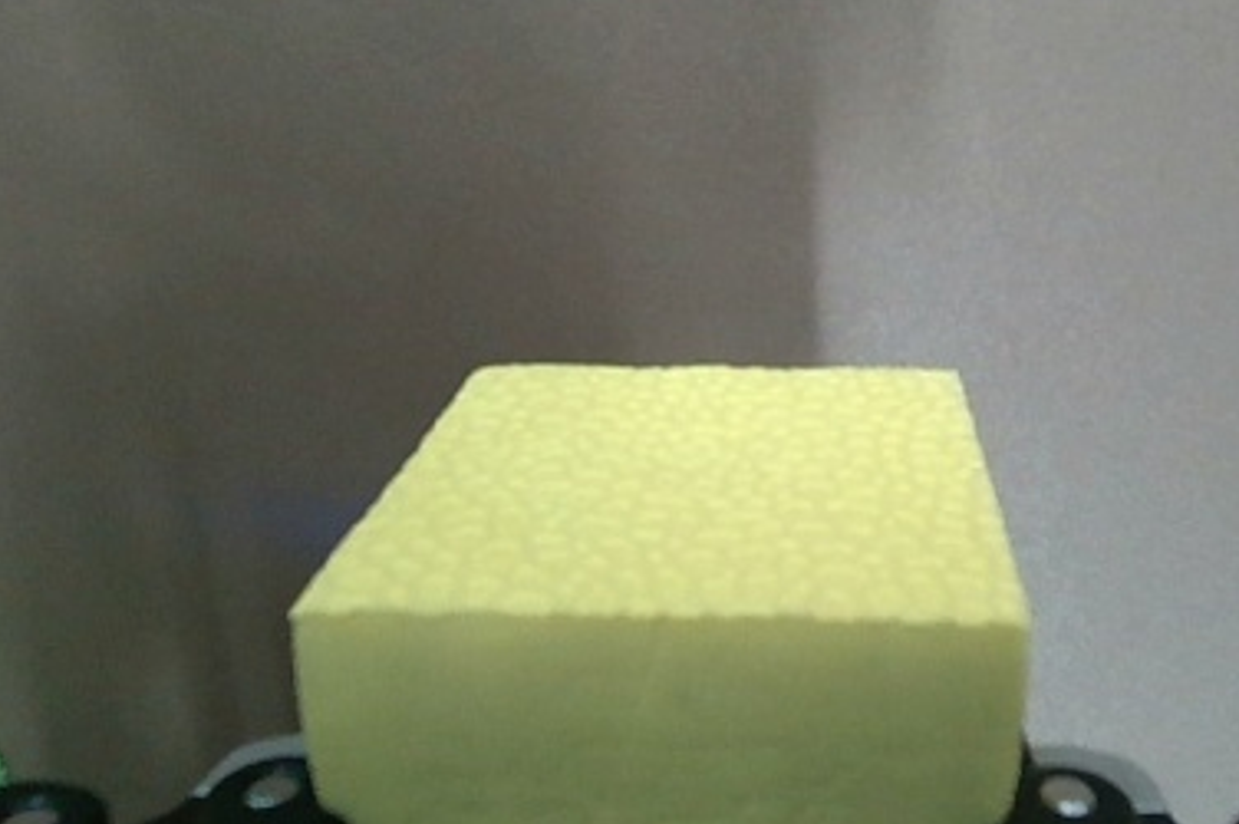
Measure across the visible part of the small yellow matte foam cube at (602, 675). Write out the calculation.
Real span: about 5.9 cm
Edge pixels: (297, 670), (1022, 682)
Span in the image = sqrt((1022 - 297)^2 + (682 - 670)^2) = 725 px
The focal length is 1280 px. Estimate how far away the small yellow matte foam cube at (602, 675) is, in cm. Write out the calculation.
Distance from the camera = focal length * real span / span in the image = 1280 * 5.9 / 725 = 10.4 cm
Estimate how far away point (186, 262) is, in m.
0.233
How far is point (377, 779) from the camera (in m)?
0.106
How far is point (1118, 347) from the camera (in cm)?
24.1
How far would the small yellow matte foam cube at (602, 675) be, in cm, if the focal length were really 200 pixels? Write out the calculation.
Distance from the camera = focal length * real span / span in the image = 200 * 5.9 / 725 = 1.6 cm
